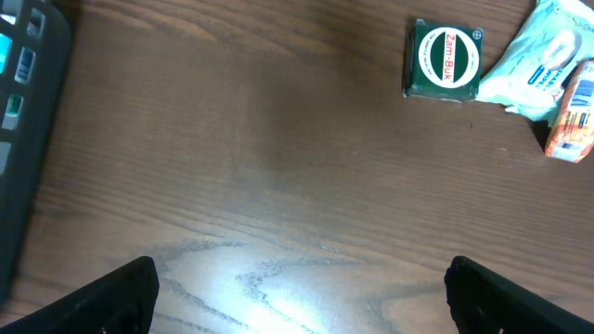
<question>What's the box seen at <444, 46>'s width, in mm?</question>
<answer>63 mm</answer>
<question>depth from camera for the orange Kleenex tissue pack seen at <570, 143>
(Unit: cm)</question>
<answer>25.8 cm</answer>
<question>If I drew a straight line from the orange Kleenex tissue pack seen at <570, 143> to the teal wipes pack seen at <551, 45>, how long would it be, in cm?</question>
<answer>8.7 cm</answer>
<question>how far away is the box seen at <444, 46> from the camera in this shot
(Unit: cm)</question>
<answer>26.2 cm</answer>
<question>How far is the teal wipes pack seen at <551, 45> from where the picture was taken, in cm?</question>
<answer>26.2 cm</answer>
